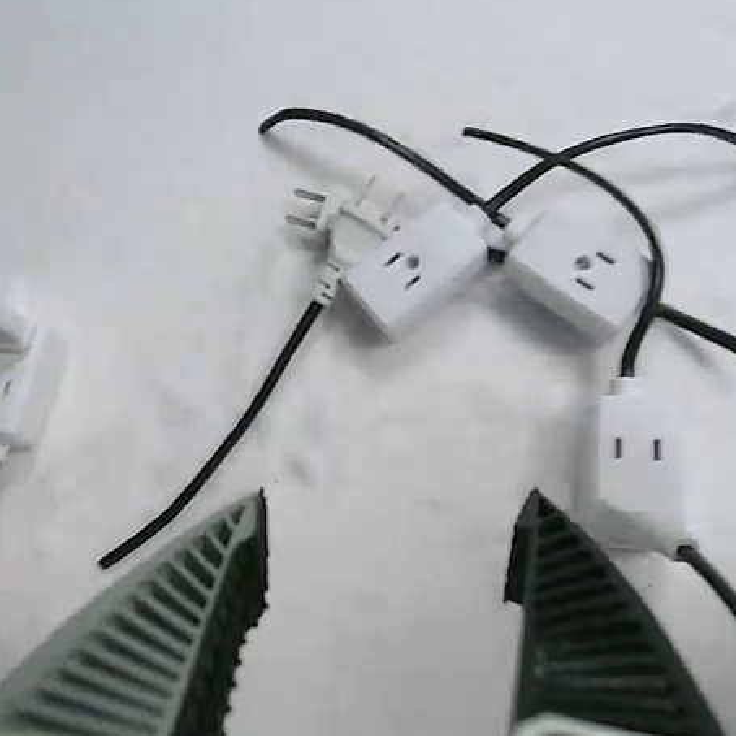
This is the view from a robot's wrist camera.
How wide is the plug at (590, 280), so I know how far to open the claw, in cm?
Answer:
roughly 2.9 centimeters
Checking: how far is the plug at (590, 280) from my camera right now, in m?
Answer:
roughly 0.245 meters
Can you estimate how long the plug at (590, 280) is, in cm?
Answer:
roughly 5.0 centimeters
